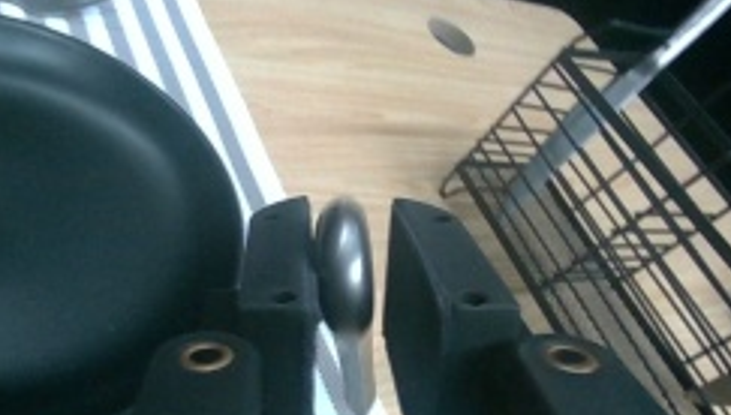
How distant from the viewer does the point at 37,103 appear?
0.29m

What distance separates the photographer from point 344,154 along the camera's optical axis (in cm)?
41.4

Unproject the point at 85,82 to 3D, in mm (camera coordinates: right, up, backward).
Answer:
(-137, 61, -308)

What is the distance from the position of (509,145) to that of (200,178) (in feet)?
0.94

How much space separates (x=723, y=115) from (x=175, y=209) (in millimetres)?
1431

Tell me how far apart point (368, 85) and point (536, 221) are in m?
0.15

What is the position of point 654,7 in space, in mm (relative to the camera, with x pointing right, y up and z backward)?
(653, 457, -1598)

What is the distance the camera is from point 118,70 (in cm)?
31.5

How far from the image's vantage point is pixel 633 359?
419 millimetres

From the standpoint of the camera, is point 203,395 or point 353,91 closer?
point 203,395

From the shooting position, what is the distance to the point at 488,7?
26.72 inches

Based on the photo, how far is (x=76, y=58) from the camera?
0.31 meters

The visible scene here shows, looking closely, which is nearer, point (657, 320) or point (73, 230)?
point (73, 230)

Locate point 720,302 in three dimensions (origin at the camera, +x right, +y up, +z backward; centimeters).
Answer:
(26.9, -7.3, -53.0)

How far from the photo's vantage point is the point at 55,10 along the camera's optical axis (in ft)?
1.17

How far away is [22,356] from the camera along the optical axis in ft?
0.74

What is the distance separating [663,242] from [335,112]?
29.7cm

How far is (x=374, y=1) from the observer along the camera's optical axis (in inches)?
22.31

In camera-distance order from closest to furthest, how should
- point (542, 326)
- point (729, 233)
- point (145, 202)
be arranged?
point (145, 202) → point (542, 326) → point (729, 233)

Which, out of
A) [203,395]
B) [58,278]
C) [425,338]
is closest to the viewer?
[203,395]

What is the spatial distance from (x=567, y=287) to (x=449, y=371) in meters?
0.38

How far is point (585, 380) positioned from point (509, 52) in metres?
0.60
